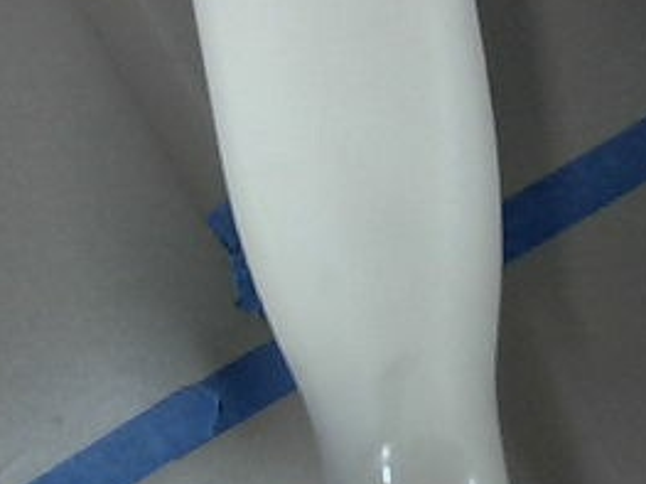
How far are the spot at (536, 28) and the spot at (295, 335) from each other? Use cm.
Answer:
8 cm
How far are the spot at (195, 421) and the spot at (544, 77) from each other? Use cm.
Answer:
9 cm
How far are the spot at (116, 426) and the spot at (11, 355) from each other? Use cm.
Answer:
2 cm
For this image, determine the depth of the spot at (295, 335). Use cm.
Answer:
Maybe 16 cm.
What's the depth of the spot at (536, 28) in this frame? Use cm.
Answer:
20 cm or so.
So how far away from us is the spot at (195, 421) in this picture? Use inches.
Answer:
About 8 in.
